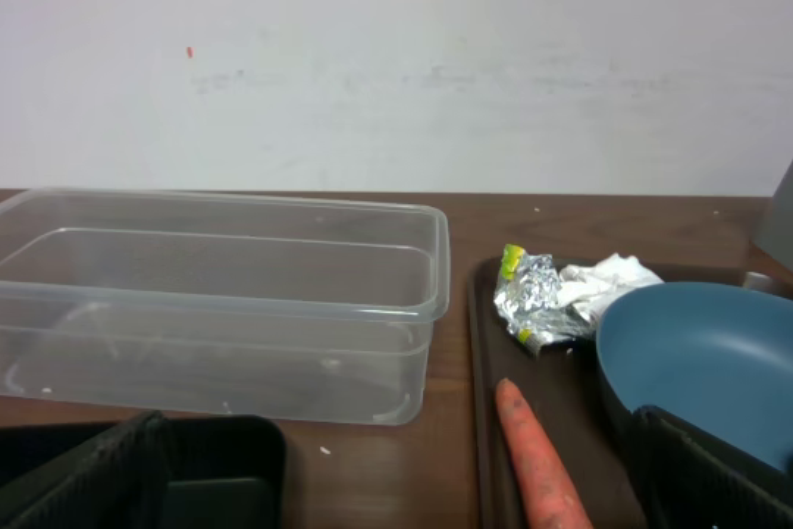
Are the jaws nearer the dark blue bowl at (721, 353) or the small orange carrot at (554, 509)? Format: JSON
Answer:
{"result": "small orange carrot"}
